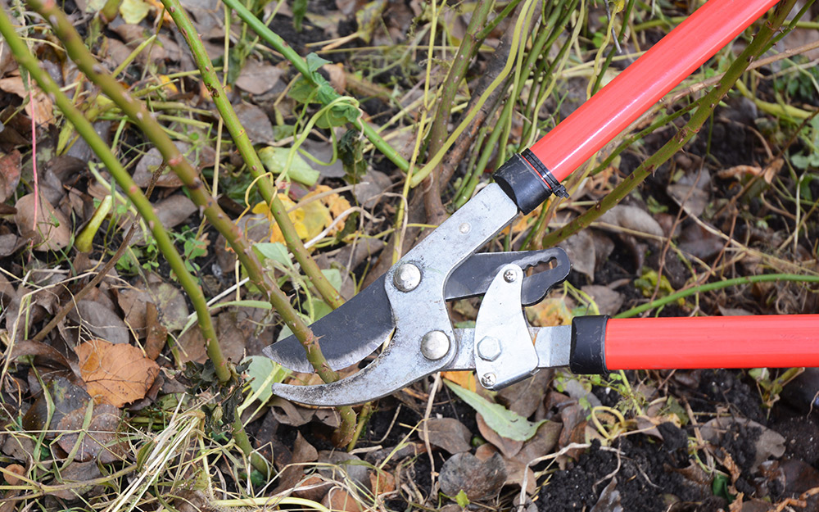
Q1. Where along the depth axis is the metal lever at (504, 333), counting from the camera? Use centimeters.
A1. 49.7 centimeters

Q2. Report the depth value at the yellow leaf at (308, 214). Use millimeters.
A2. 655 millimeters

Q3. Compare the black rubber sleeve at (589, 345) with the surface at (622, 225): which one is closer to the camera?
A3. the black rubber sleeve at (589, 345)

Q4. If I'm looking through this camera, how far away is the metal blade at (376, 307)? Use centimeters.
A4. 51.3 centimeters

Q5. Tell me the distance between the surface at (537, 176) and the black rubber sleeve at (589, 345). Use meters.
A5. 0.093 meters

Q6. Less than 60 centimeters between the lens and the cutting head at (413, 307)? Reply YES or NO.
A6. YES

